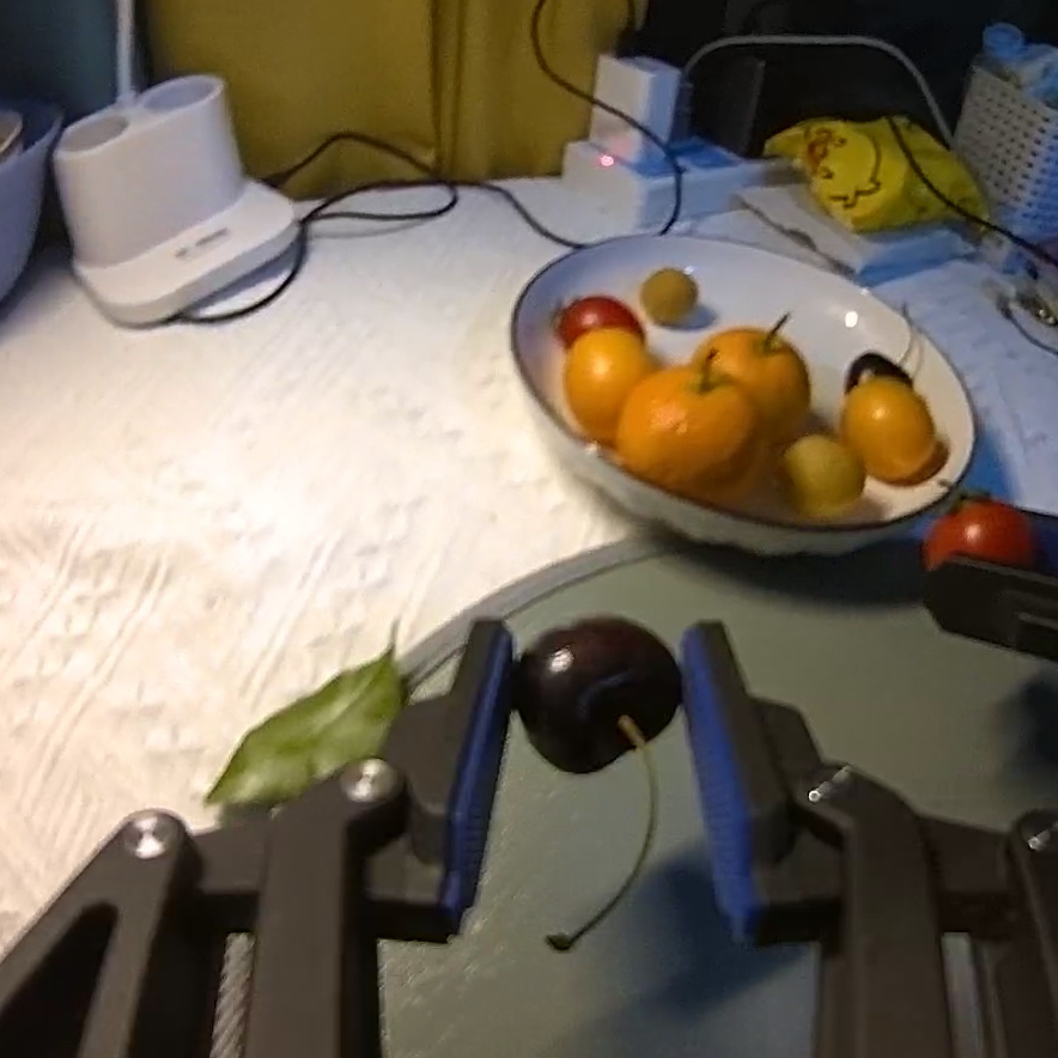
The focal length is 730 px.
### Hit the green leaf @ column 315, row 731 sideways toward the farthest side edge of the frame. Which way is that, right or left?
Right.

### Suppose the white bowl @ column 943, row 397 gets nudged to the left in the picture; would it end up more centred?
Yes.

